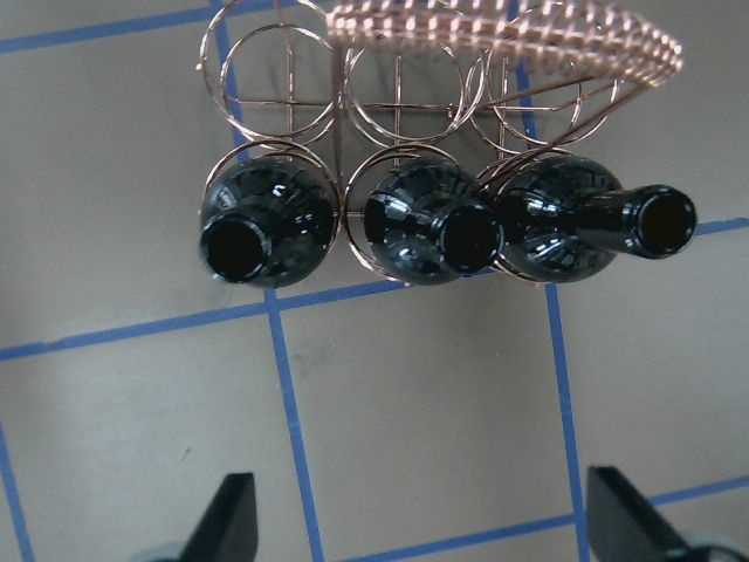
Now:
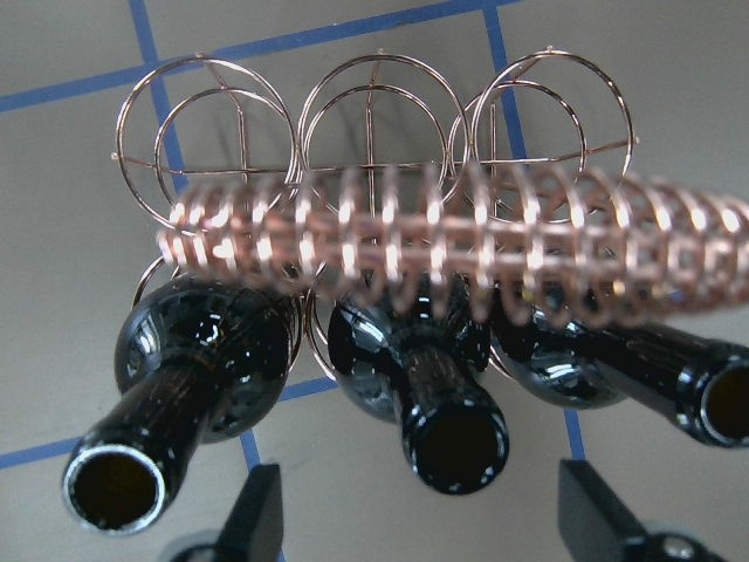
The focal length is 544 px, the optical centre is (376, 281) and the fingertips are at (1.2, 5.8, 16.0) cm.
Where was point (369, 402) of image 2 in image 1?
[398, 264]
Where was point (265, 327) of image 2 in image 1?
[318, 203]
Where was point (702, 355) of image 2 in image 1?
[637, 194]
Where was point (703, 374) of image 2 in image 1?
[638, 205]
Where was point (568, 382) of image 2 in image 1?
[553, 255]
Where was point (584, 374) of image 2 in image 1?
[566, 244]
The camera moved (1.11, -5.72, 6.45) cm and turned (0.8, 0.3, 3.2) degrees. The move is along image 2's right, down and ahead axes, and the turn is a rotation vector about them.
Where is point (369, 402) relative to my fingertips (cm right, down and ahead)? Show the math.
Match in image 1: (398, 264)
Lens distortion: small
Corrected for the turn = (398, 264) rotated by (-0.8, -0.3, -3.2) degrees = (394, 270)
Shift in y = 270 - 402 = -132 px
Pixels from centre = 270 - 281 = -11 px
Depth = (focal length * move down - pixels from centre * move ahead) / shift = (544 * (-5.72) - (-11) * 6.45) / (-132) = (-3111.68 - (-70.95)) / (-132) = -3040.73 / (-132) = 23.0 cm
Right of the camera = (x - centre x) * depth / focal length = (369 - 376) * 23.0 / 544 = -0.3 cm
Down from the camera = (y - centre y) * depth / focal length = (402 - 281) * 23.0 / 544 = 5.1 cm
From the fingertips = (right, down, depth) - fingertips = (-0.3, 5.1, 23.0) - (1.2, 5.8, 16.0) = (-1.5, -0.7, 7.0) cm
Between the fingers? no
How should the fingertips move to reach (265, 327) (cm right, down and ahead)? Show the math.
Match in image 1: (318, 203)
Lens distortion: small
Corrected for the turn = (318, 203) rotated by (-0.8, -0.3, -3.2) degrees = (311, 214)
Shift in y = 214 - 327 = -113 px
Pixels from centre = 214 - 281 = -67 px
Depth = (focal length * move down - pixels from centre * move ahead) / shift = (544 * (-5.72) - (-67) * 6.45) / (-113) = (-3111.68 - (-432.15)) / (-113) = -2679.53 / (-113) = 23.7 cm
Right of the camera = (x - centre x) * depth / focal length = (265 - 376) * 23.7 / 544 = -4.8 cm
Down from the camera = (y - centre y) * depth / focal length = (327 - 281) * 23.7 / 544 = 2.0 cm
From the fingertips = (right, down, depth) - fingertips = (-4.8, 2.0, 23.7) - (1.2, 5.8, 16.0) = (-6.0, -3.8, 7.7) cm
Between the fingers? no
